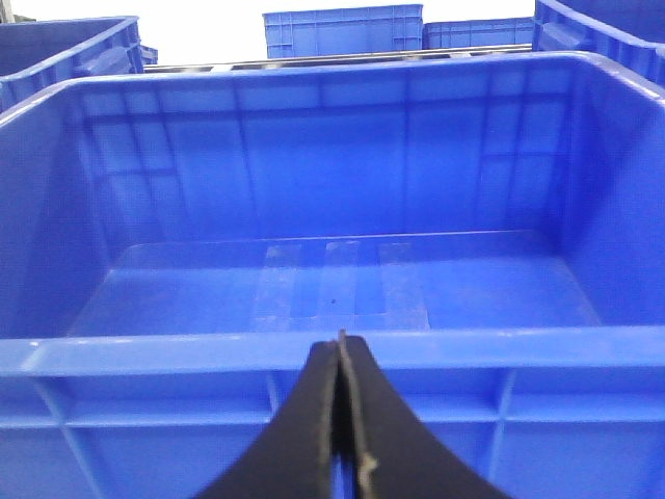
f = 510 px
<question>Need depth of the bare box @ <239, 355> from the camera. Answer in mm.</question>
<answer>148 millimeters</answer>
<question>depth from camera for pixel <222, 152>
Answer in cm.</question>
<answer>42.3 centimeters</answer>
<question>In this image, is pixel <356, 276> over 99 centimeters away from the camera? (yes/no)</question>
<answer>no</answer>
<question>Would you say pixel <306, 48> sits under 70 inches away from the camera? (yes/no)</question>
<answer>yes</answer>
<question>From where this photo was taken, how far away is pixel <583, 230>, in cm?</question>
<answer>38.1 centimeters</answer>
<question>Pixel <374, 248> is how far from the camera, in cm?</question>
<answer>44.3 centimeters</answer>
